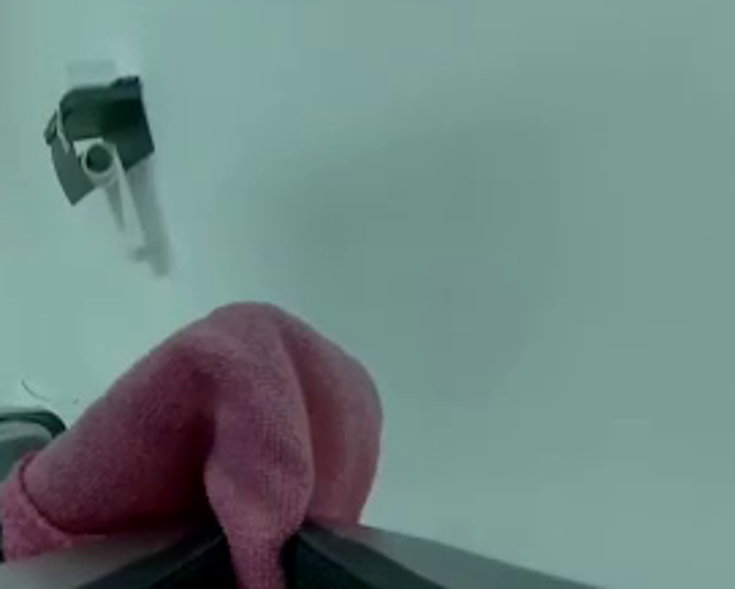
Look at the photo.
the pink cloth at x=210, y=419 or point x=6, y=153 nearer to camera the pink cloth at x=210, y=419
Please tell me the depth of point x=77, y=158 as seen from the camera. ~447 mm
Give the range difference of point x=391, y=234 relative to point x=603, y=215. ~92 mm
